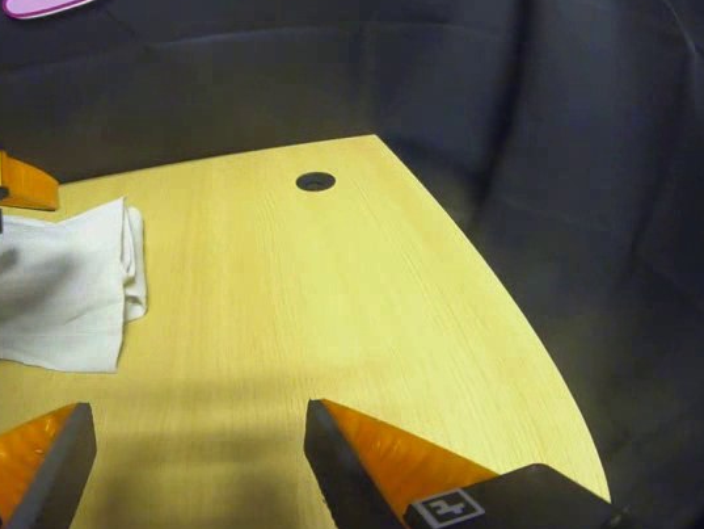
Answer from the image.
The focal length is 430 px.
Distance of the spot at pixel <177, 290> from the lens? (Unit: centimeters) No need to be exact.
40 centimeters.

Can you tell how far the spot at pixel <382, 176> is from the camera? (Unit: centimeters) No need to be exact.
It's about 59 centimeters away.

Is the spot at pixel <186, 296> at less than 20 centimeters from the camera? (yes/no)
No

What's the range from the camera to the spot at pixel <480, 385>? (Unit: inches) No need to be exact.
Around 13 inches.

